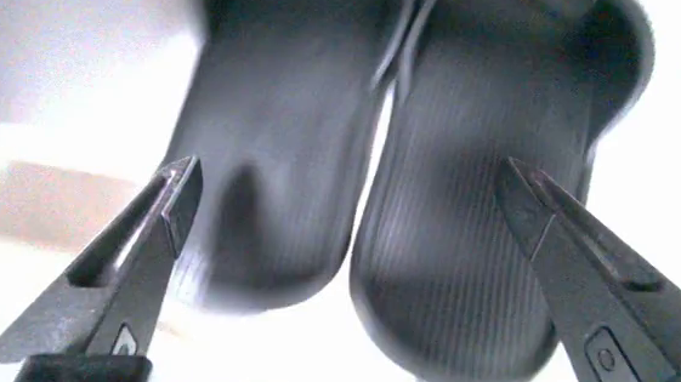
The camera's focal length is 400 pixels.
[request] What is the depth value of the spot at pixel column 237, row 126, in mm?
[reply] Approx. 174 millimetres.
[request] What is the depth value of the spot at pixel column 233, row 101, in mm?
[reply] Approx. 176 millimetres.
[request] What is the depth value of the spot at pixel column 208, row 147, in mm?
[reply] Approx. 170 millimetres.
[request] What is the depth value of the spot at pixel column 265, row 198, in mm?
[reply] Approx. 164 millimetres.
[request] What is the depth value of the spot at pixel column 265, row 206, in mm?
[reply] Approx. 163 millimetres.
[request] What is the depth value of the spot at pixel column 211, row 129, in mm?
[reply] Approx. 174 millimetres.
